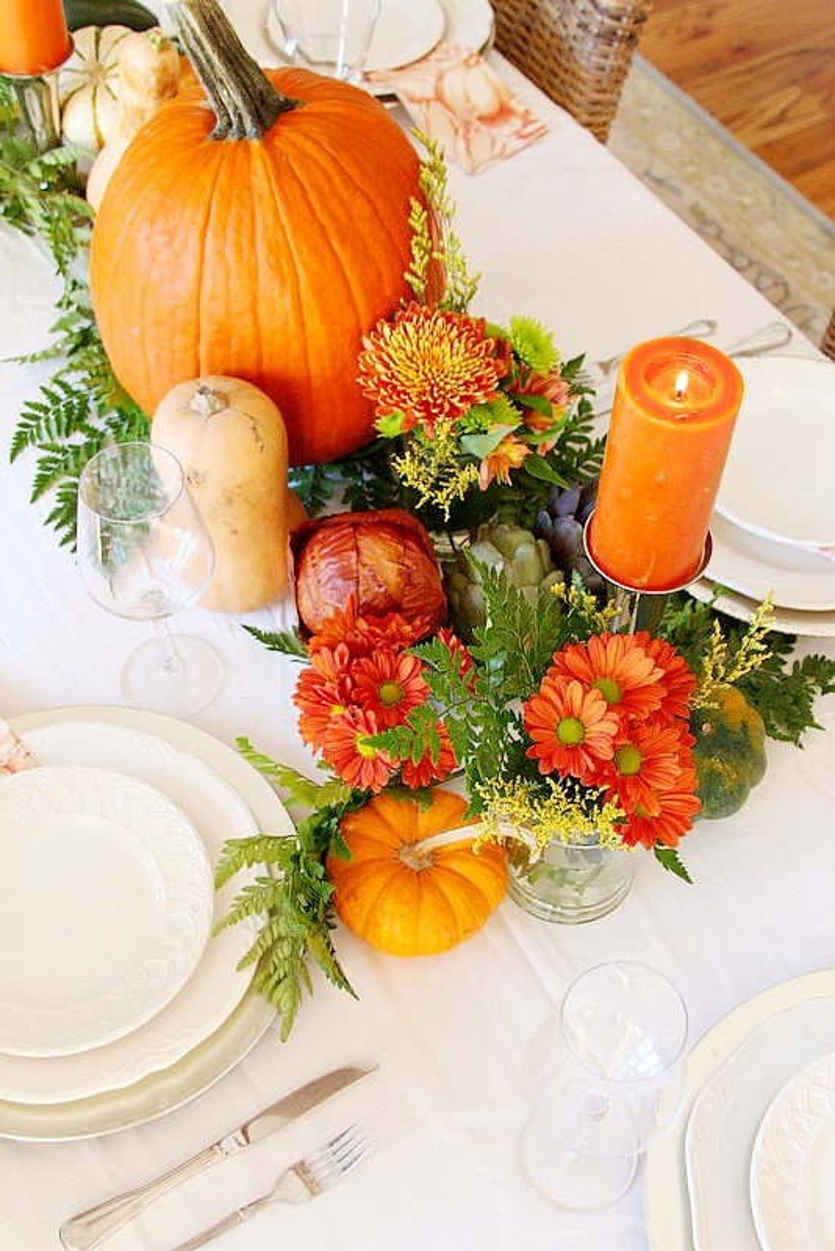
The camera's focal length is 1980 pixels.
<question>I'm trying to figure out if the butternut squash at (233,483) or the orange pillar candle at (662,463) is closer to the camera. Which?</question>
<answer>the orange pillar candle</answer>
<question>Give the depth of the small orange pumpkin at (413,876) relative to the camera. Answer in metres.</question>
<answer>about 1.214 m</answer>
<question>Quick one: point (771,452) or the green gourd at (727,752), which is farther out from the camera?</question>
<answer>point (771,452)</answer>
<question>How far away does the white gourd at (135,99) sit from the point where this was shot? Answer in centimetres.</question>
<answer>about 151.1 cm</answer>
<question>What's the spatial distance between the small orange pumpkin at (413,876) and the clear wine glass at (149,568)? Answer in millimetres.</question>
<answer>about 256 mm</answer>
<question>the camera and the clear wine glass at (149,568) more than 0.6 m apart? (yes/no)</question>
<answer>yes</answer>
